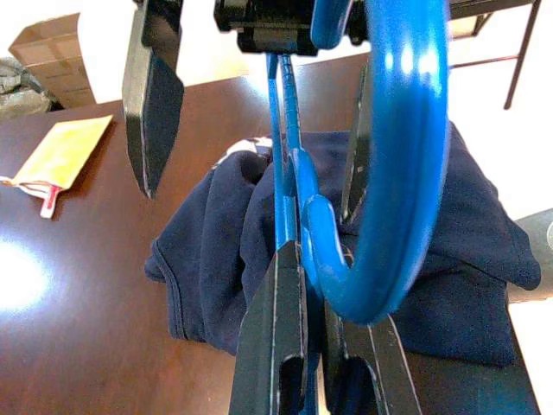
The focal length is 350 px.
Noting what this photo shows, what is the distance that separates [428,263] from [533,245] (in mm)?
80

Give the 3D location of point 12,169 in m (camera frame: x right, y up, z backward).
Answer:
(-0.409, 0.056, -0.535)

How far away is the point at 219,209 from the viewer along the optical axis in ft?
0.996

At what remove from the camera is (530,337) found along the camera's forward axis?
0.255m

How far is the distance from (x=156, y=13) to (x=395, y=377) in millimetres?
139

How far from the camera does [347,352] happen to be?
0.065m

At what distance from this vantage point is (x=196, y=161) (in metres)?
0.444

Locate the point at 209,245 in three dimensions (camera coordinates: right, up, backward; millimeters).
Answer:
(-59, -33, -297)

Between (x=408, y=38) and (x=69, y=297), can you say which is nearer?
(x=408, y=38)

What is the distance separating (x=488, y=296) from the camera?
0.871ft

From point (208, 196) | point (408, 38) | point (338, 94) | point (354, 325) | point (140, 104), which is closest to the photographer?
point (408, 38)

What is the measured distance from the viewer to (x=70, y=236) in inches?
16.69

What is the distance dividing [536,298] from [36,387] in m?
0.437

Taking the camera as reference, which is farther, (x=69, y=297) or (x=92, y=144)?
(x=92, y=144)

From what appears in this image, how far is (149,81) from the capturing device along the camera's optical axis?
12.7cm

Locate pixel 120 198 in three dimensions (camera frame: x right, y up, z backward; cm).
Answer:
(-19.9, 1.0, -43.9)

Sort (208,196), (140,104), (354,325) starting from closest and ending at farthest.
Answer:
(354,325)
(140,104)
(208,196)

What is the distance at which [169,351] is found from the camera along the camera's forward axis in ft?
1.036

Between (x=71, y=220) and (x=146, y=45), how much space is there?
0.386 m

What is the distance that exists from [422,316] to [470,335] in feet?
0.115

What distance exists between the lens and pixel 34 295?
0.387m

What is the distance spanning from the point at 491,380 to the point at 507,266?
0.083 m

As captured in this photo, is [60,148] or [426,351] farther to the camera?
[60,148]
